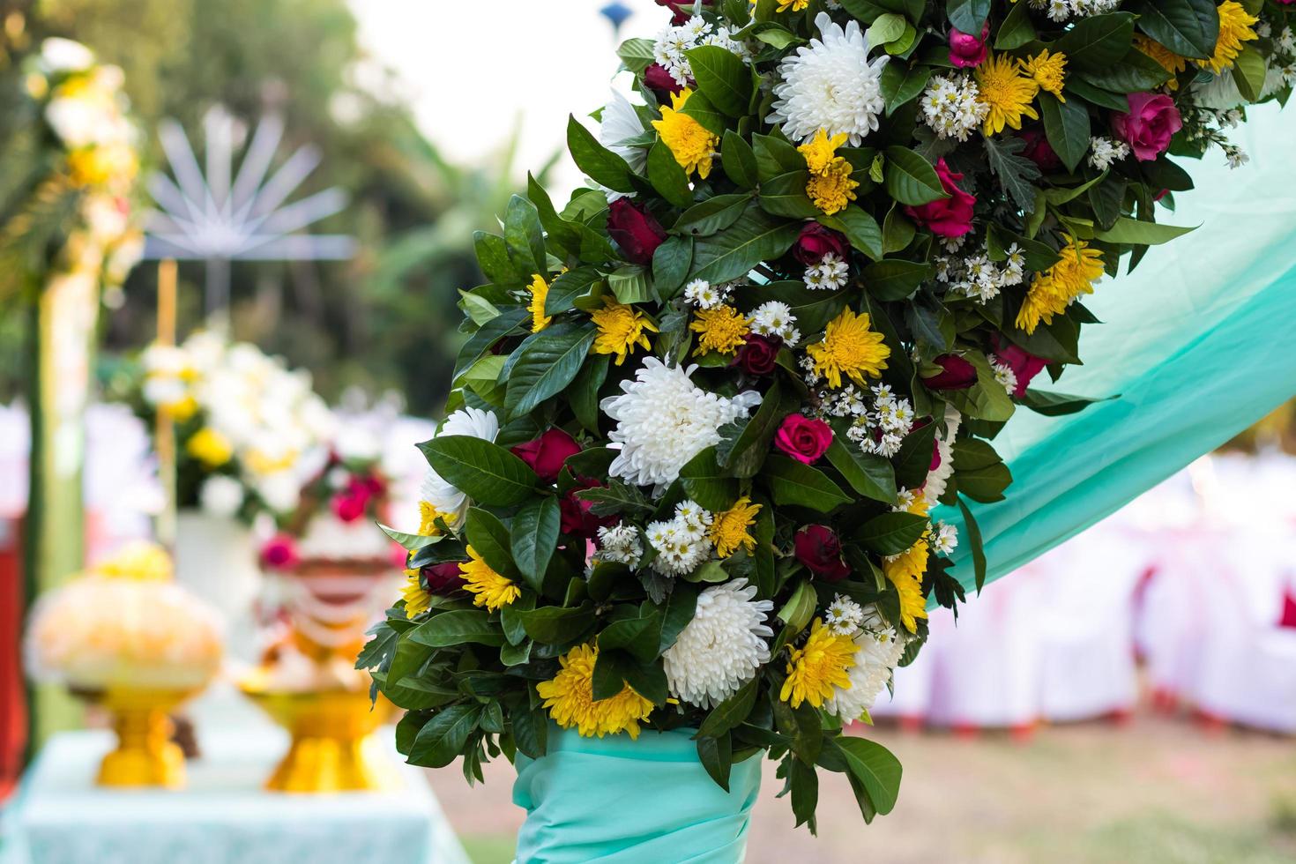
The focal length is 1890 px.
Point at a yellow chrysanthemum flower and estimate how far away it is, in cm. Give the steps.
Pixel: (584, 703)
Edges: (554, 676), (637, 726)
Apparent size = sqrt((637 - 554)^2 + (726 - 676)^2) = 97 px
Actual size: about 6.7 cm
Distance = focal length * actual size / apparent size = 1890 * 6.7 / 97 = 130.5 cm
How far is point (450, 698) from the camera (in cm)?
131.9
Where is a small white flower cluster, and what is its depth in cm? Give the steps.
Pixel: (687, 41)
Edges: (653, 57), (731, 33)
Apparent size = sqrt((731 - 653)^2 + (57 - 33)^2) = 82 px
Actual size: about 5.6 cm
Distance = focal length * actual size / apparent size = 1890 * 5.6 / 82 = 129.1 cm
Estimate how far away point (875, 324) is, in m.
1.262
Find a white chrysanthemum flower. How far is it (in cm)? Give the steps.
Pixel: (666, 421)
Edges: (614, 449), (753, 390)
Apparent size = sqrt((753 - 614)^2 + (449 - 390)^2) = 151 px
Actual size: about 10.1 cm
Distance = focal length * actual size / apparent size = 1890 * 10.1 / 151 = 126.4 cm
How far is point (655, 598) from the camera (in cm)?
125.0
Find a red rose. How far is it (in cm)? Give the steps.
Pixel: (946, 207)
Edges: (942, 236), (943, 158)
Apparent size = sqrt((943 - 942)^2 + (236 - 158)^2) = 78 px
Actual size: about 5.1 cm
Distance = focal length * actual size / apparent size = 1890 * 5.1 / 78 = 123.6 cm
